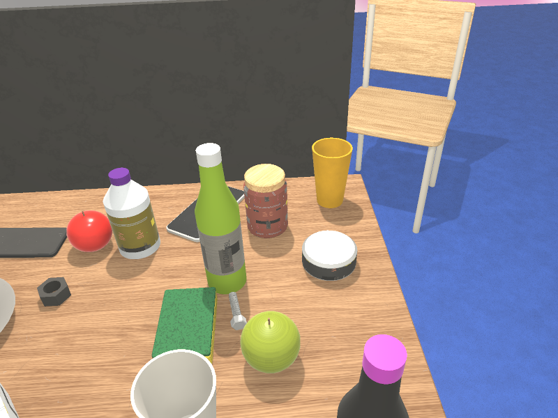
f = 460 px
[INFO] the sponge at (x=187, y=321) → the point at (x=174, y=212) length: 0.282 m
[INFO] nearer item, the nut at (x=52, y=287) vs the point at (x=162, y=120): the nut at (x=52, y=287)
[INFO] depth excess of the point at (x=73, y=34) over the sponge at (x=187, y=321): 0.332 m
